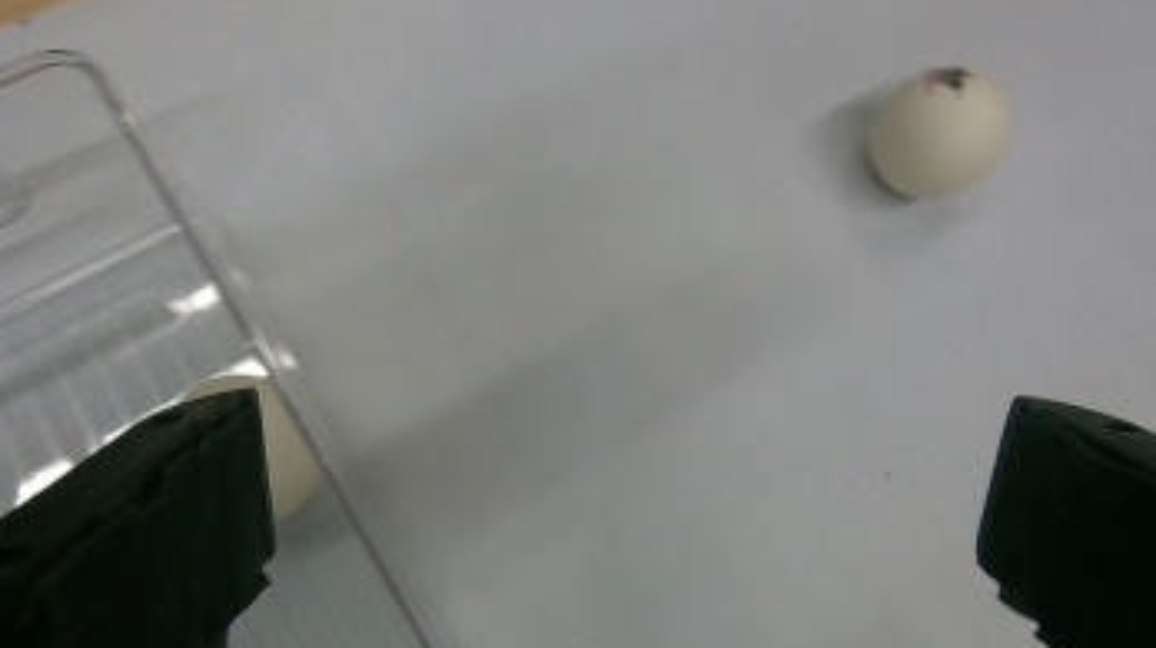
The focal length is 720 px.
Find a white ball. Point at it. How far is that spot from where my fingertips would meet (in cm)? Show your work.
Where the fingertips would meet: at (623, 434), depth ≈ 11.2 cm
White ball: at (941, 121), depth ≈ 21.2 cm
Forward = object depth - fingertip depth = 21.2 - 11.2 = 10.0 cm
Right of the fingertips ≈ 10.4 cm
Down from the fingertips ≈ -8.7 cm
Total distance = √(forward² + right² + down²) = √(10.0² + 10.4² + (-8.7)²) = 16.8 cm
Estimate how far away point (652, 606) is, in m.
0.212
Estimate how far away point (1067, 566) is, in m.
0.075
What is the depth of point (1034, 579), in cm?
8.0
